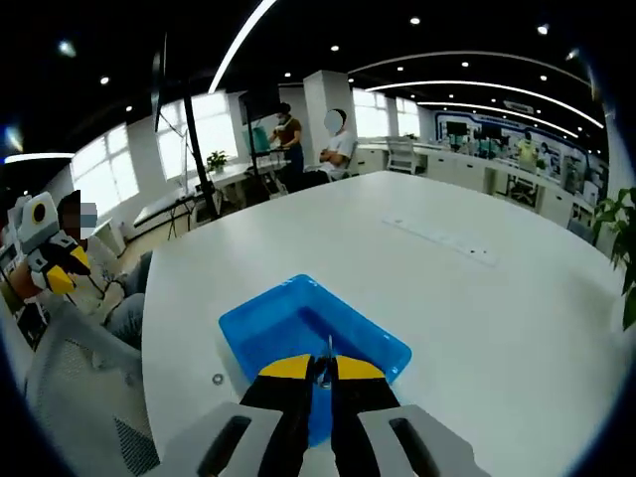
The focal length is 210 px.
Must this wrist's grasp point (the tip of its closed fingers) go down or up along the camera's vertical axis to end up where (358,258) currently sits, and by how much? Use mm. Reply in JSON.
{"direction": "up", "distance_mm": 53}

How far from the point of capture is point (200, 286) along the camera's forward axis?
35.1 cm

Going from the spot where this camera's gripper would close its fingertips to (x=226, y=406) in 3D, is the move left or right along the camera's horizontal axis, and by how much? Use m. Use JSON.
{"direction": "left", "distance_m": 0.034}

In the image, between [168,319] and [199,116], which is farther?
[199,116]

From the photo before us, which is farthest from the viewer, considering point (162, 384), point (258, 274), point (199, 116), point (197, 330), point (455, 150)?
point (455, 150)

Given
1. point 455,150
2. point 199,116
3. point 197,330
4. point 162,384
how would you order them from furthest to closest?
point 455,150
point 199,116
point 197,330
point 162,384

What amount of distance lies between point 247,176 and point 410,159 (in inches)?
81.35

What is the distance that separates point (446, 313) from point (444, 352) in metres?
0.064

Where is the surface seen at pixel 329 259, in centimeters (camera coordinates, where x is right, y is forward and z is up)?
(1.6, 38.6, -1.1)

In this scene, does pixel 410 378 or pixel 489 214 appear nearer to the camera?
pixel 410 378

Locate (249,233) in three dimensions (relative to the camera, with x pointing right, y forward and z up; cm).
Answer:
(-18.8, 53.2, 5.5)

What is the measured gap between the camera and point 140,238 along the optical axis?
9.948 ft

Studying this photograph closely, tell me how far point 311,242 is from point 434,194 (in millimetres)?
538

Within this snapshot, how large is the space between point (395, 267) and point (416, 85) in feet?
19.530

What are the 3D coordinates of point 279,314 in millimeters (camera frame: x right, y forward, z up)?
(-52, 255, -77)

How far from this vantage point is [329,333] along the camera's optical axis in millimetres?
237

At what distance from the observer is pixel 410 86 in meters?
3.816

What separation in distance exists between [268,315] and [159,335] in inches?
8.03

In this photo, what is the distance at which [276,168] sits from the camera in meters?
2.062

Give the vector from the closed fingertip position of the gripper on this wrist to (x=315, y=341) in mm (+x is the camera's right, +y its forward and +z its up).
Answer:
(-10, 107, -41)

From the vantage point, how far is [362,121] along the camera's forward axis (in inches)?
182.44

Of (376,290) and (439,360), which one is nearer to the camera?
(439,360)

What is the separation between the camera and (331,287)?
0.319 meters

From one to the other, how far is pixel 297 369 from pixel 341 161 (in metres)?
2.085

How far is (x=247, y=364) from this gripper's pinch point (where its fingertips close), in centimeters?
8.4

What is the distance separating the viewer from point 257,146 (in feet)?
5.396

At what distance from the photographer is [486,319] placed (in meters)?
0.215
